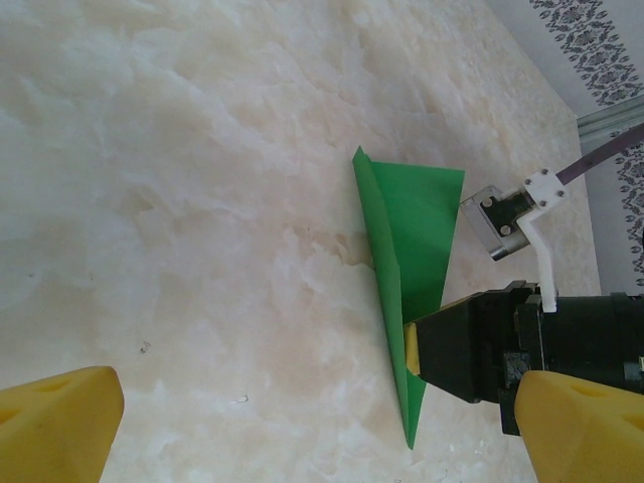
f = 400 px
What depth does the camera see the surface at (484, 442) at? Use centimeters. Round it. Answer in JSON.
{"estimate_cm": 34}
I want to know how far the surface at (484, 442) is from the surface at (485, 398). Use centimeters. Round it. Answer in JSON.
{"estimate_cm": 15}
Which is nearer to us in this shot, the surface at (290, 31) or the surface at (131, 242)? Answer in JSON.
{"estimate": "surface at (131, 242)"}
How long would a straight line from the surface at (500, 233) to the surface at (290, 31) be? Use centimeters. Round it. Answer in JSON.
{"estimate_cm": 20}
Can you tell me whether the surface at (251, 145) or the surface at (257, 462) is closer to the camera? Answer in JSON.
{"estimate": "surface at (257, 462)"}
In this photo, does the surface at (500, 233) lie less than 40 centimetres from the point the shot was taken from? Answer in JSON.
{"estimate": true}
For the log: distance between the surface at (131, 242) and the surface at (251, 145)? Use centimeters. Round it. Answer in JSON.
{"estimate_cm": 9}
